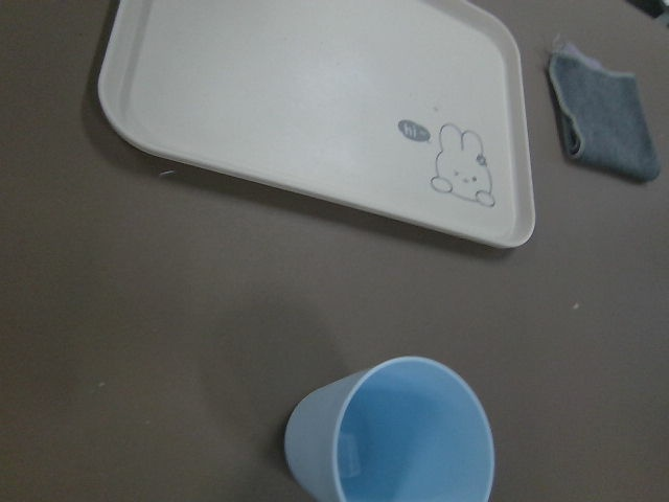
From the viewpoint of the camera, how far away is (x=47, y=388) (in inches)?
8.76

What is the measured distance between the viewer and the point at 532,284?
13.78 inches

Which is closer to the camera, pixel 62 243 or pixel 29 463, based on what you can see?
pixel 29 463

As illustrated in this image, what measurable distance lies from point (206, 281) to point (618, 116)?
0.386m

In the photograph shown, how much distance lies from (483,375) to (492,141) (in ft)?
0.574

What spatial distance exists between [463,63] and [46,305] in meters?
0.330

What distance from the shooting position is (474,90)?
0.376 m

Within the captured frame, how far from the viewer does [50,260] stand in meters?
0.236

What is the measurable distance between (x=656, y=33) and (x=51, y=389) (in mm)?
615

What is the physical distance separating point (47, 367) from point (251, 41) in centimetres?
22.2

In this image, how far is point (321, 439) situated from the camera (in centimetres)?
20.5

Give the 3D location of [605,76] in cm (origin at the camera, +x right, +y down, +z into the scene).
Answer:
(24.6, -16.1, 44.1)

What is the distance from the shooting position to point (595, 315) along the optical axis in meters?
0.366

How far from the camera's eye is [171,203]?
26.6 cm

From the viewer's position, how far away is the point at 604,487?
0.327m

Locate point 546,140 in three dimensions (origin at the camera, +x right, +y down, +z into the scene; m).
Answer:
(0.171, -0.092, 0.395)

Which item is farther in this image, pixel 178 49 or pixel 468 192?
pixel 468 192

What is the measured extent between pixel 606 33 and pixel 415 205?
1.008 ft

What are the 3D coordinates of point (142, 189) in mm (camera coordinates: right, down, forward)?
(-104, -34, 262)

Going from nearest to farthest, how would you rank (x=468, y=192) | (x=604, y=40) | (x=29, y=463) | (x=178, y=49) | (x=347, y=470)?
(x=29, y=463) < (x=347, y=470) < (x=178, y=49) < (x=468, y=192) < (x=604, y=40)

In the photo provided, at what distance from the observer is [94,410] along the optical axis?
0.228 meters

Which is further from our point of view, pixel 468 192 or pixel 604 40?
pixel 604 40

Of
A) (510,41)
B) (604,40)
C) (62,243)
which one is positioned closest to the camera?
(62,243)
